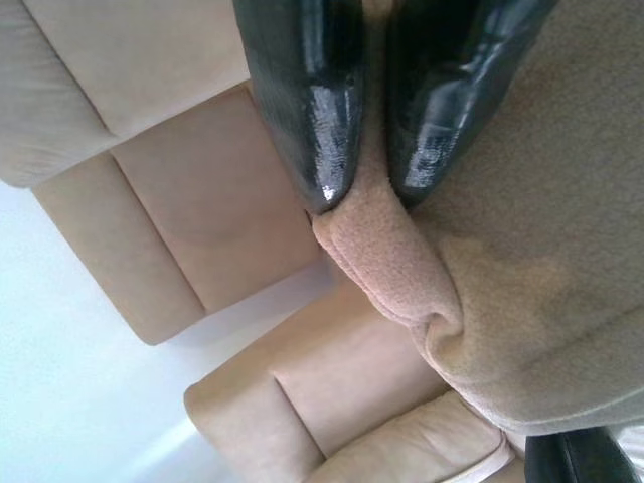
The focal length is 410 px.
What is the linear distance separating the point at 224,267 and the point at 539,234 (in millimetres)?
929

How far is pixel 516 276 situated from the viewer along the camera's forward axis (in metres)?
0.098

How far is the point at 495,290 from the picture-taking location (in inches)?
3.82

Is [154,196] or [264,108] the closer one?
[264,108]

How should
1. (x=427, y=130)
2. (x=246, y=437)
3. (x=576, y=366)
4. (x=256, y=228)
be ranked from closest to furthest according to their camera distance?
(x=427, y=130), (x=576, y=366), (x=246, y=437), (x=256, y=228)

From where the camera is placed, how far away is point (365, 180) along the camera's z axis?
0.258 ft

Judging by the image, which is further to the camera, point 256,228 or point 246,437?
point 256,228

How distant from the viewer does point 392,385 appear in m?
0.916

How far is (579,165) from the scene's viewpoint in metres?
0.092

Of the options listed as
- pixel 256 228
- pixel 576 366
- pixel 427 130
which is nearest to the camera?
pixel 427 130

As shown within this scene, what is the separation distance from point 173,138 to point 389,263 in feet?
3.583

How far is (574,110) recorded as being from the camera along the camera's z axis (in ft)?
0.292

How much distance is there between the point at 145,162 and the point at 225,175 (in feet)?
0.753

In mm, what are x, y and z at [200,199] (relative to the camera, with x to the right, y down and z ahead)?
(-315, -96, 1058)

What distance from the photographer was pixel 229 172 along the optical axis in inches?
44.71

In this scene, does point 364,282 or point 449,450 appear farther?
point 449,450

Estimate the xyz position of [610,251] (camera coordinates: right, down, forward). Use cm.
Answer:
(6.7, 0.3, 9.5)

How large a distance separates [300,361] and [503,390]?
2.575 feet

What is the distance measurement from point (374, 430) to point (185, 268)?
1.870 feet

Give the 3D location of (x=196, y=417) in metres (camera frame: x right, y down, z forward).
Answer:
(-0.246, 0.353, 0.797)

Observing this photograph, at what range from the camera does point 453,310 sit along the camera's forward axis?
96 millimetres

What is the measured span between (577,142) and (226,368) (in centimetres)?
83.9

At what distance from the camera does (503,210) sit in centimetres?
9.7
